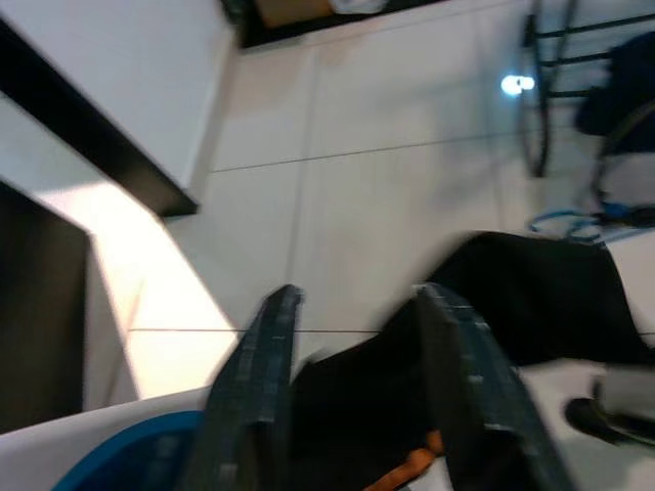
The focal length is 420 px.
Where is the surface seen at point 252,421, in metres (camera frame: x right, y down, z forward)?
(-0.013, 0.028, 0.066)

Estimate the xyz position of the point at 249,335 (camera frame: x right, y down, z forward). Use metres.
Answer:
(-0.018, 0.019, 0.087)

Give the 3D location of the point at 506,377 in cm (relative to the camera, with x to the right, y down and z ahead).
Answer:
(3.1, 2.4, 7.5)

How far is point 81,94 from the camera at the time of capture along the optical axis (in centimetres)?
92.7

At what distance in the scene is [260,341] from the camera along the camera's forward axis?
0.267 feet

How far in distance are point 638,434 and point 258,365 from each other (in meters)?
0.584

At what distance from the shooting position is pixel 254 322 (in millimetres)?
92

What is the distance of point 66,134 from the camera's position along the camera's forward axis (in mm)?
977

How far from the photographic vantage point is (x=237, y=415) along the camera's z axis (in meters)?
0.067

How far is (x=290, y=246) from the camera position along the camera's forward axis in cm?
112.7

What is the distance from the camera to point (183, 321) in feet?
3.643

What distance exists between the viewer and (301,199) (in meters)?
1.186

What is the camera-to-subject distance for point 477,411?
2.72 inches

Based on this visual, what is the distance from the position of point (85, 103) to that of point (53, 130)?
4.50 inches

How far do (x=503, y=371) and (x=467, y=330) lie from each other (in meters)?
0.011
